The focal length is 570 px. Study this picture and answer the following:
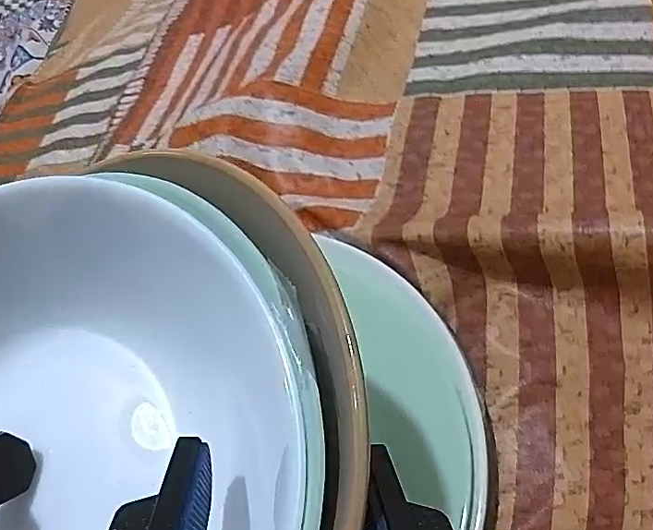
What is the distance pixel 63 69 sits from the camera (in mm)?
457

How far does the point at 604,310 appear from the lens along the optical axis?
17.4 centimetres

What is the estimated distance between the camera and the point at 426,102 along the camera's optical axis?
0.26 m

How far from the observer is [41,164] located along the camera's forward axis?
378 mm

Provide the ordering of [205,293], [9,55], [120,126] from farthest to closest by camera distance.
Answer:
[9,55] → [120,126] → [205,293]

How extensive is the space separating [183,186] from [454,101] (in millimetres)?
157

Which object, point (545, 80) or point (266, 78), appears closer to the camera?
point (545, 80)

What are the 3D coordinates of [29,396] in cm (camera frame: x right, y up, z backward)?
(-8.6, -3.7, -14.7)

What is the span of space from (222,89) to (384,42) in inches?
3.61

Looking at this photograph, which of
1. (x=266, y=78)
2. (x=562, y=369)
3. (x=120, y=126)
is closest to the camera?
(x=562, y=369)

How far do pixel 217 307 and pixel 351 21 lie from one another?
0.23 meters

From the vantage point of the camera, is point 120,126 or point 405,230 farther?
point 120,126

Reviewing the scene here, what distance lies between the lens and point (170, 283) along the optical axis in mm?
131

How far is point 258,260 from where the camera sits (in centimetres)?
11.4

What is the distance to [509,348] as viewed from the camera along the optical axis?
0.595 ft

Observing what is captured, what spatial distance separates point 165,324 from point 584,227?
0.13 meters

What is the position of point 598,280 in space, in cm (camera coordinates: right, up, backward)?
(8.9, -0.3, -17.2)

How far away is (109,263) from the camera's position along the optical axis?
0.459 feet

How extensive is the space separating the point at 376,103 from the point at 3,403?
20.6 cm

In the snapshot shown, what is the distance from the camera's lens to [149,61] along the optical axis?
15.36 inches

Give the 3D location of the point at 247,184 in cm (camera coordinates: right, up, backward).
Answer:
(-1.7, 1.8, -12.3)

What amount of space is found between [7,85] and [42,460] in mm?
781

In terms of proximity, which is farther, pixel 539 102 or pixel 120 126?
pixel 120 126
